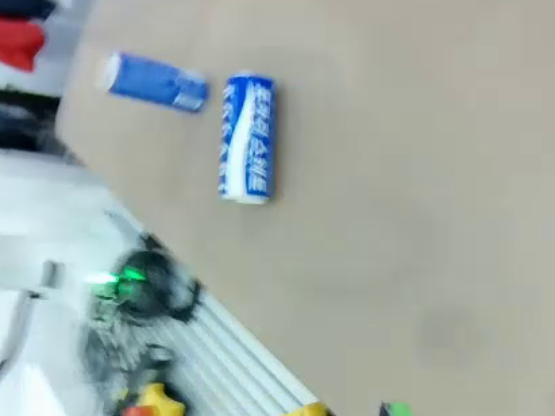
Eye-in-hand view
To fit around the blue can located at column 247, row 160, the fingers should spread 5.1 centimeters.
